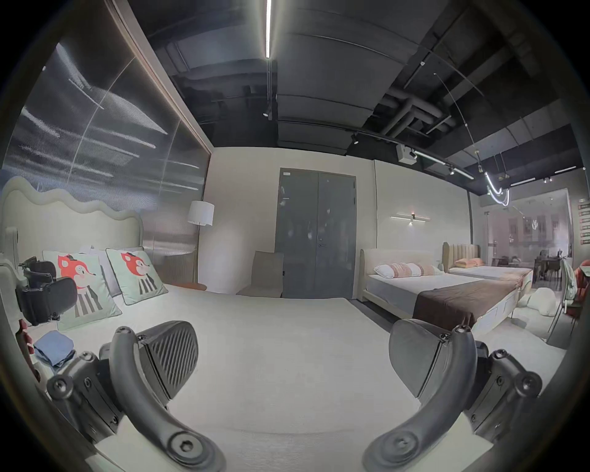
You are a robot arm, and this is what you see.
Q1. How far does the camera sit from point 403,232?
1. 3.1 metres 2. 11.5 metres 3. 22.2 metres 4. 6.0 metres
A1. 1. 3.1 metres

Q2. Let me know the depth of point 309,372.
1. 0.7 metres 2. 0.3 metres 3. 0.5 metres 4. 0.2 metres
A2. 3. 0.5 metres

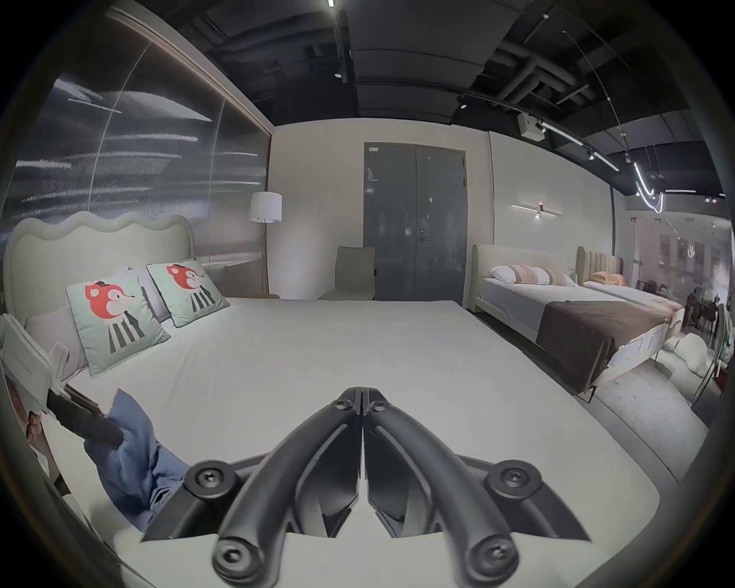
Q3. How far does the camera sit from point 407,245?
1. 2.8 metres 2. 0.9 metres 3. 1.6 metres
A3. 1. 2.8 metres

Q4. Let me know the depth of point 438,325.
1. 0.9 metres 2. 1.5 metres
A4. 1. 0.9 metres

